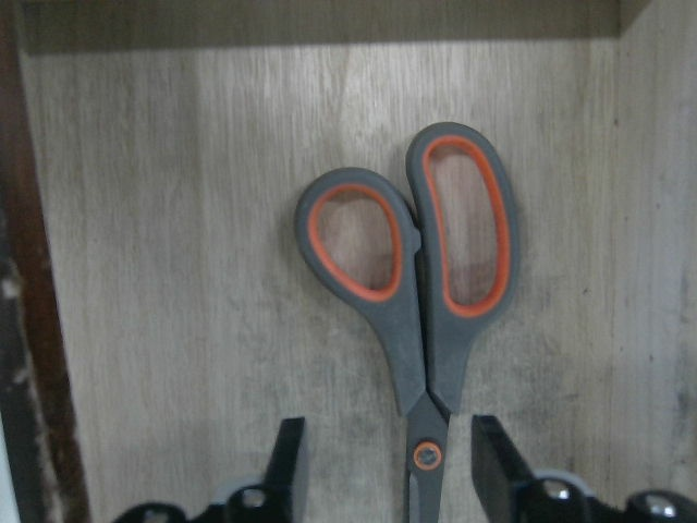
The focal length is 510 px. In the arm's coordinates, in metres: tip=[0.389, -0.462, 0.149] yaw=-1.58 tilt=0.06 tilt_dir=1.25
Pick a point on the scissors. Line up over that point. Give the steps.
Scissors: at (427, 331)
Spot straight below the gripper: (387, 406)
Gap right in the picture ≈ 0.016 m
Gap up in the picture ≈ 0.030 m
Picture right, in the arm's axes = (cos(yaw), sin(yaw)) = (cos(-1.58), sin(-1.58)) = (-0.009, -1.000)
Picture up, in the arm's axes = (-sin(yaw), cos(yaw)) = (1.000, -0.009)
Move = gap right · picture right + gap up · picture up = 0.016 · (-0.009, -1.000) + 0.030 · (1.000, -0.009) = (0.030, -0.016) m
New position = tip + move = (0.389, -0.462) + (0.030, -0.016) = (0.419, -0.478) m
Length of the move = √(0.030² + (-0.016)²) = 0.034 m
Lined up before the move (within 0.02 m)? 0.034 ≥ 0.02, so no
